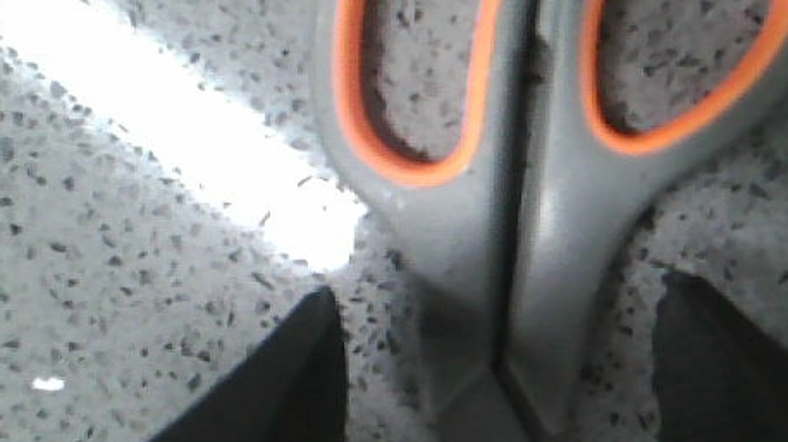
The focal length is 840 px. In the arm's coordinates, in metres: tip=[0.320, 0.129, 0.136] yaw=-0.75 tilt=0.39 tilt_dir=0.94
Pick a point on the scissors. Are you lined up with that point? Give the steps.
Scissors: at (508, 243)
Where the gripper would land: (513, 324)
Error right in the image ≈ 0.000 m
Error up in the image ≈ 0.012 m
Image right, in the arm's axes = (cos(yaw), sin(yaw)) = (cos(-0.75), sin(-0.75)) = (0.732, -0.682)
Image up, in the arm's axes = (-sin(yaw), cos(yaw)) = (0.682, 0.732)
Move = error right * image right + error up * image up = 0.000 * (0.732, -0.682) + 0.012 * (0.682, 0.732) = (0.008, 0.009) m
Target = tip + move = (0.320, 0.129) + (0.008, 0.009) = (0.328, 0.138) m
Length of the move = sqrt(0.008^2 + 0.009^2) = 0.012 m
Lined up (within 0.02 m)? 0.012 < 0.02, so yes
